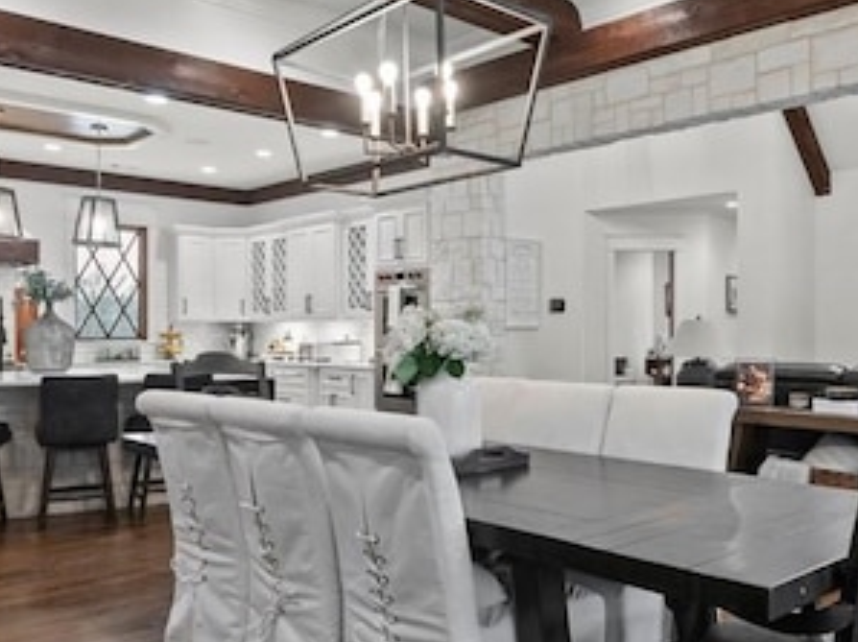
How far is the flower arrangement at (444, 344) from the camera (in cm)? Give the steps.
Endpoints: (386, 346), (490, 346)
Real span: about 32.3 cm
Span in pixels = 490 - 386 = 104 px
Focal length: about 890 px
Distance from the camera = focal length * real span / span in pixels = 890 * 32.3 / 104 = 276.4 cm
